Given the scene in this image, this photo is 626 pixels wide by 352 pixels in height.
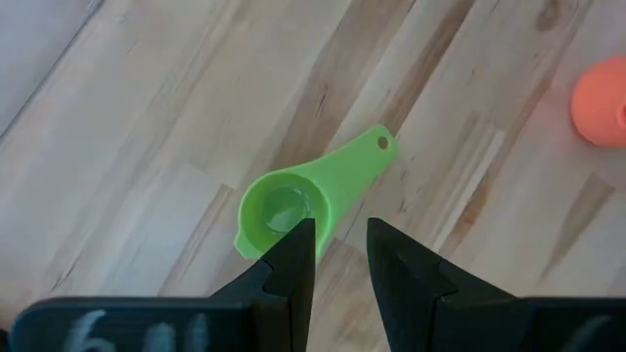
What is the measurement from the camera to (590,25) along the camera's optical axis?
0.284m

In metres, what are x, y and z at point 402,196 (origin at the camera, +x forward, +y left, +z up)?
(0.269, -0.074, -0.015)

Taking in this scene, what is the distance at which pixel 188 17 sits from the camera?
0.235 meters

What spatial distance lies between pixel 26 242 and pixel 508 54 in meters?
0.413

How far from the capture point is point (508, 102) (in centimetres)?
27.7

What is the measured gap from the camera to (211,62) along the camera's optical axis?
240 mm

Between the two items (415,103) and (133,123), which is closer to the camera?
(133,123)

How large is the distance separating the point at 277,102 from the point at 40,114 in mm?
170

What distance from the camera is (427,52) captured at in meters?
0.264

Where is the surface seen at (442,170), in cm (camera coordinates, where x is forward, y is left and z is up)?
(27.3, -11.0, 0.7)

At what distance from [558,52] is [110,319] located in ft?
1.210

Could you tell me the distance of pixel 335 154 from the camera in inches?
8.93

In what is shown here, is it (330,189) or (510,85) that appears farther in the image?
(510,85)

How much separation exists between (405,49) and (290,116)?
0.363 ft

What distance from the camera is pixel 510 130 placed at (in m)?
0.279

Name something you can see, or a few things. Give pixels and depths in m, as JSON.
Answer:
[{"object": "green cup", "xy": [293, 203], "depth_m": 0.251}]

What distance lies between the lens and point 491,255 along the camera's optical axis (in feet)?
0.936
